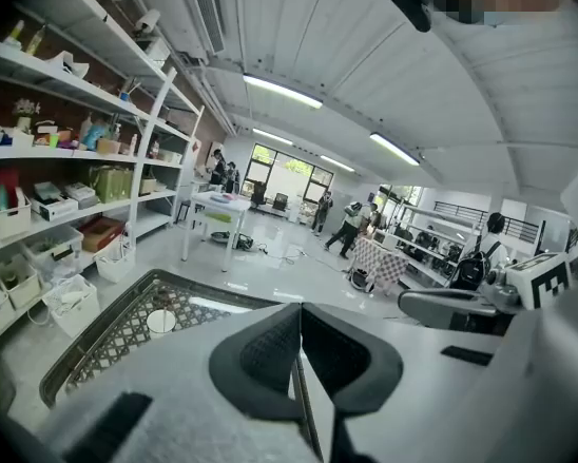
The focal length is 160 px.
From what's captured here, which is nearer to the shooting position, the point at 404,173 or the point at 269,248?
the point at 269,248

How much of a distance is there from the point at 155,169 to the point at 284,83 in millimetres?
2508

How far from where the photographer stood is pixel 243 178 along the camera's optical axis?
5.047 m

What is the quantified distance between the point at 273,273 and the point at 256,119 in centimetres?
400.0

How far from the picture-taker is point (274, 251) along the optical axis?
118.21 inches

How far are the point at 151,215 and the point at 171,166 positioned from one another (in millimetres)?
873

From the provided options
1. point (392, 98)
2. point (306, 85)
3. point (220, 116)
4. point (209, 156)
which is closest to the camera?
point (392, 98)

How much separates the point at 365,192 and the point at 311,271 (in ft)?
11.740

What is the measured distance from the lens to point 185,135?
5.904 ft

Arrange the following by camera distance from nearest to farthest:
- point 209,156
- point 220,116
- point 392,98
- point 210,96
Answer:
point 392,98 → point 210,96 → point 220,116 → point 209,156

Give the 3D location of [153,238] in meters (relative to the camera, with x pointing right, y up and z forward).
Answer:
(-1.895, -0.119, 1.872)

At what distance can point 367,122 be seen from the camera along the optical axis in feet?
7.770

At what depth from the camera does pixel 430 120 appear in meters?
1.577

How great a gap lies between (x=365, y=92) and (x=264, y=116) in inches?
115.12

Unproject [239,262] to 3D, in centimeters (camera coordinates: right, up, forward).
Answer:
(-69.8, -43.7, 221.2)

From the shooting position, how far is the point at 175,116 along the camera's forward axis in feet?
6.872

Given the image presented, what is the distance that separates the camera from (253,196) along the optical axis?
16.784ft

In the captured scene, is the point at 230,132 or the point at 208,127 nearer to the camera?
the point at 208,127

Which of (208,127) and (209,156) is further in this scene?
(209,156)

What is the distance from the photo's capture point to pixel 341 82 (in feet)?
5.588

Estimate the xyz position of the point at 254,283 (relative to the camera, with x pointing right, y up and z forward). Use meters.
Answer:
(-0.417, -0.627, 1.874)

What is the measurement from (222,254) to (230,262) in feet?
0.712

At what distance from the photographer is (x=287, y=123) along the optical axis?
3.873 metres
